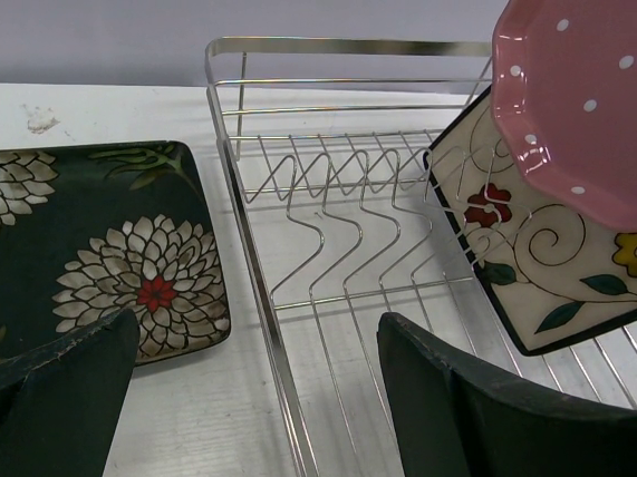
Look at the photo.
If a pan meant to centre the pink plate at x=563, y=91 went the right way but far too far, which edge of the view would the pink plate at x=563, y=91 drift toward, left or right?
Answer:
left
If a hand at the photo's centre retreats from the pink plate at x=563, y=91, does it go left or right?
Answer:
left
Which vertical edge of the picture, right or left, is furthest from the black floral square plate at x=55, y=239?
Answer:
right
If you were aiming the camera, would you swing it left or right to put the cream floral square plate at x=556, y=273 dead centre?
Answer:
right
